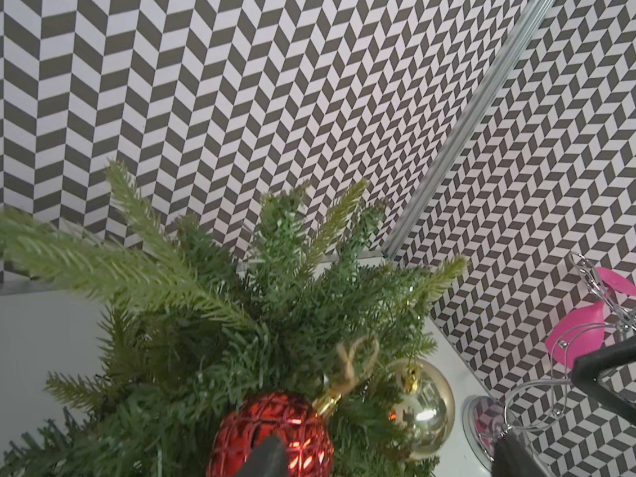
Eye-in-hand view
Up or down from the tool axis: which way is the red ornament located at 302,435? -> Down.
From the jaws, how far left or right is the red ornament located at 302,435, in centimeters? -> Left 2.4 centimeters.
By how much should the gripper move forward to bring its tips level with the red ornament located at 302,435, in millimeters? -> 43 millimeters.
